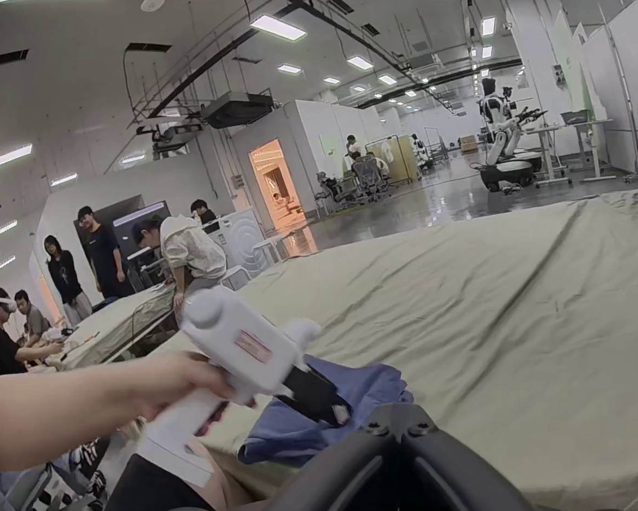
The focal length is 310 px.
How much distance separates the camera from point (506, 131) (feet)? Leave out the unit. 10.9
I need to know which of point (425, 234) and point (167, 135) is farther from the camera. point (167, 135)
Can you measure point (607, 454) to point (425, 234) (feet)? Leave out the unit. 3.6
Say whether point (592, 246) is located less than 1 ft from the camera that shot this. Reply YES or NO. NO
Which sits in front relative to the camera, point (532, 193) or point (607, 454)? point (607, 454)
